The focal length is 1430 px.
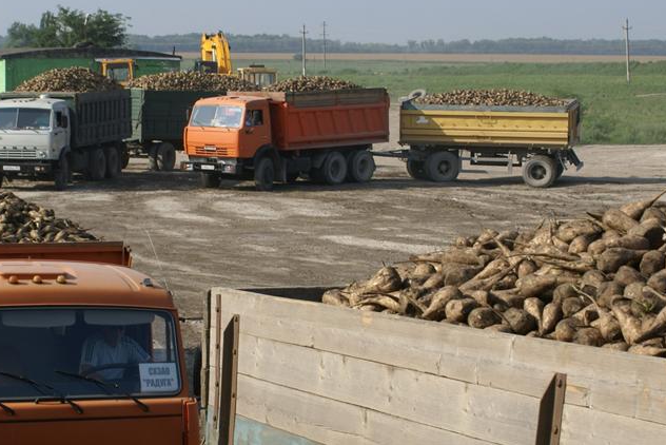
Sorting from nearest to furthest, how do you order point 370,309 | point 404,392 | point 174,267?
point 404,392, point 370,309, point 174,267

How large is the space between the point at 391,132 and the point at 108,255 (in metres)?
49.3

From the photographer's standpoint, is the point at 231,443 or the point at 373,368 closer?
the point at 373,368

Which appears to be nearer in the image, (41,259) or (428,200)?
(41,259)

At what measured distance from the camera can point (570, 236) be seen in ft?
19.7

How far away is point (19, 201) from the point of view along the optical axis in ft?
36.0

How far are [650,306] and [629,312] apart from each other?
86mm

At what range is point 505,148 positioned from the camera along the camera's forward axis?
37.2 metres

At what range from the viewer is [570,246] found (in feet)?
19.4

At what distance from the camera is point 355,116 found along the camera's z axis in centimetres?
3738

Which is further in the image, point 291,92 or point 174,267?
point 291,92

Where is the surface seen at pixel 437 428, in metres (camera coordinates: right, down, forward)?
(0.34, 0.67, 4.65)

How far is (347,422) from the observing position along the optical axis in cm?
514

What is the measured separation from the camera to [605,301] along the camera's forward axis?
5165 millimetres

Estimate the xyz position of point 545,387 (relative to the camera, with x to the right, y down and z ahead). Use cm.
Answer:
(62, 48, 421)

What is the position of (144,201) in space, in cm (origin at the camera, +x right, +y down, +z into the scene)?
(-429, -47, 3250)

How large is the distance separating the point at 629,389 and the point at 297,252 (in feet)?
67.8

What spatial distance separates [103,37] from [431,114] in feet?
142

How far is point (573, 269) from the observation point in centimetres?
561

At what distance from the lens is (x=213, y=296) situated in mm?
6175

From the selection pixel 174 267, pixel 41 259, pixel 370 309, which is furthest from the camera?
pixel 174 267

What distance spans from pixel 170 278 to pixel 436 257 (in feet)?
49.5

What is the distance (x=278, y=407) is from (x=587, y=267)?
132 cm
